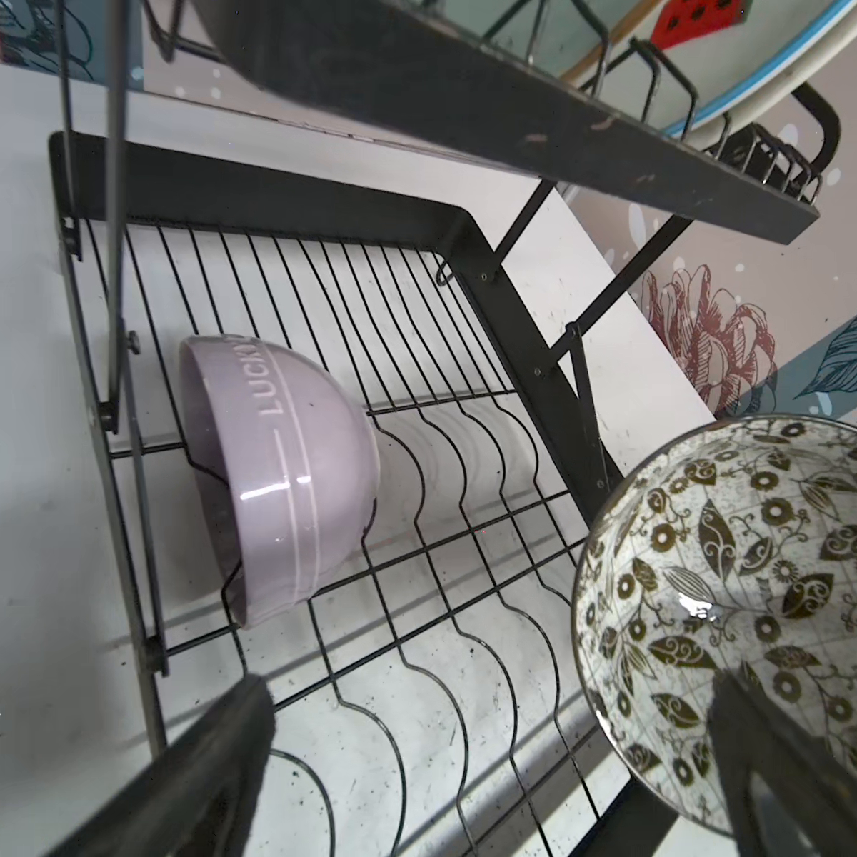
1. Compute the distance along the gripper's forward axis from the finger tips to the patterned bowl at (785, 555). In millimeters, please.
77
2. Compute the up-down displacement of the dish rack at (442, 745) from the gripper's pointing axis in the gripper's own frame. In millimeters, please. Use signs: + is down.
+168
3. Test item: indicate whether the patterned bowl at (785, 555) is located left or right of the gripper.
right
4. quick check: the lilac bowl at (275, 426) left or right of the tool tip
left
5. Where along the depth axis is the lilac bowl at (275, 426), counting from the camera in millimeters?
167
